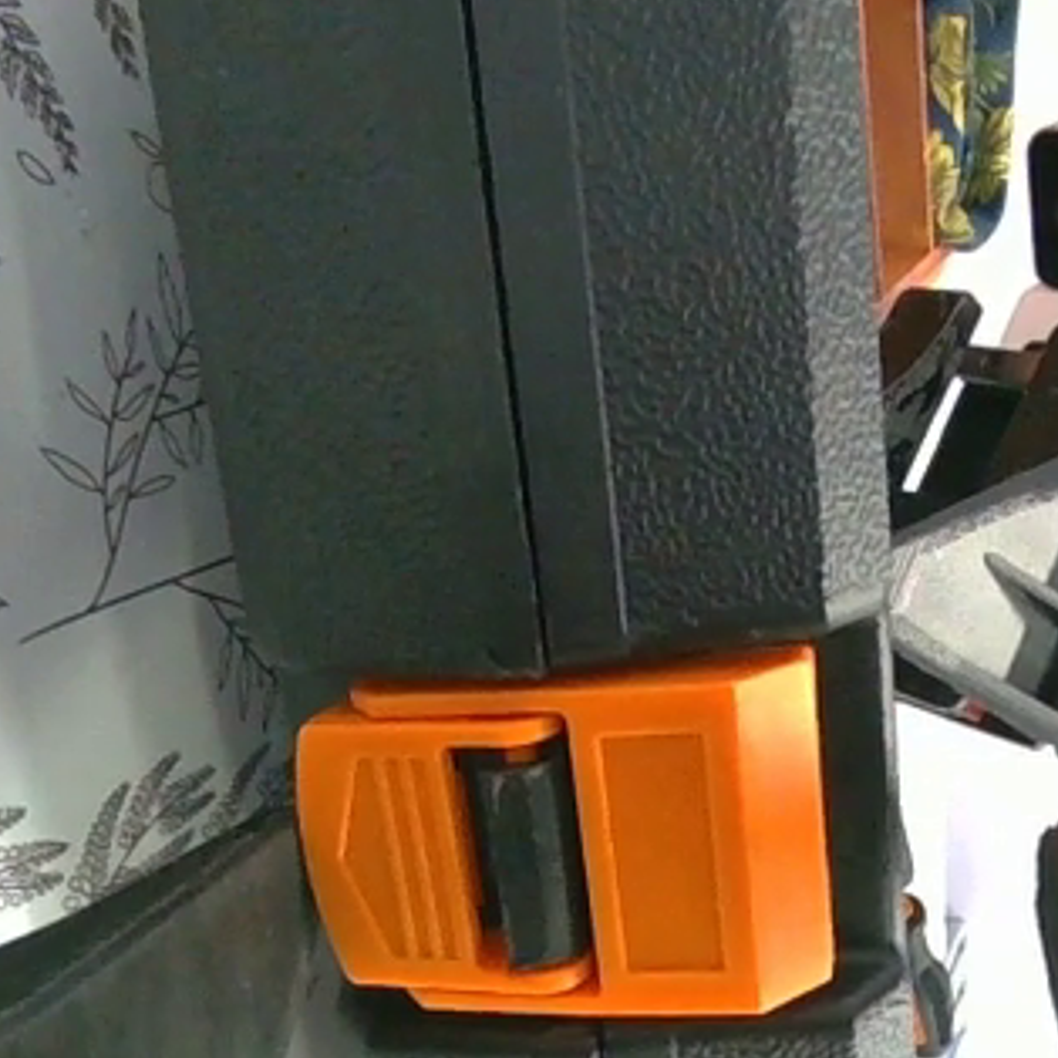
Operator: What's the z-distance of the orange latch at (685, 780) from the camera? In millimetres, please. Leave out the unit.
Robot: 124
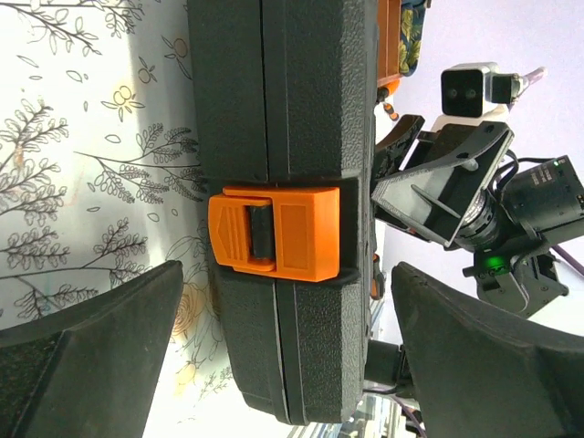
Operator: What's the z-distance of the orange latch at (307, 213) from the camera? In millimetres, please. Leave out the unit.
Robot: 133
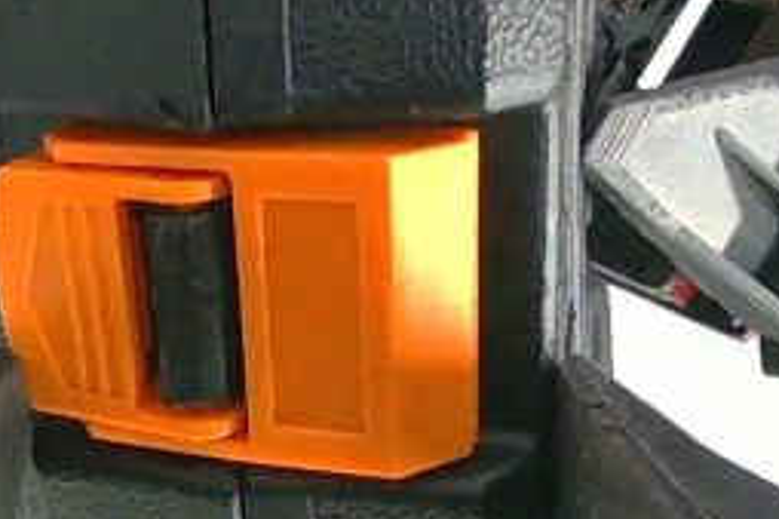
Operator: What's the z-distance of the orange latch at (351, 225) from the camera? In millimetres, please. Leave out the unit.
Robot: 122
